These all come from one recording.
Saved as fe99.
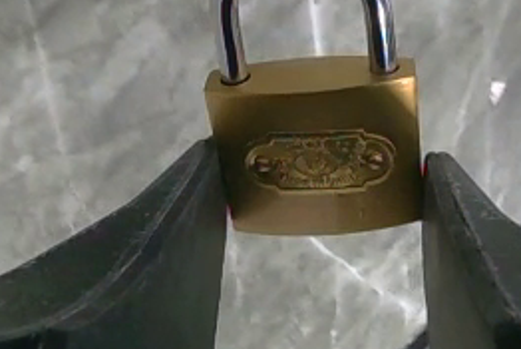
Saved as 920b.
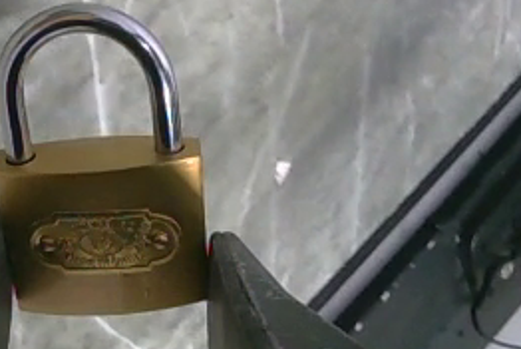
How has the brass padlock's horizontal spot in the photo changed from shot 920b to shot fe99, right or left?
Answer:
Right.
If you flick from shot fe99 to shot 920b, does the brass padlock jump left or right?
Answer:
Left.
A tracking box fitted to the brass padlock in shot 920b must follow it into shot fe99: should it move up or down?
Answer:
Up.
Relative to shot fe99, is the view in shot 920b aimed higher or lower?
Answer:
Higher.
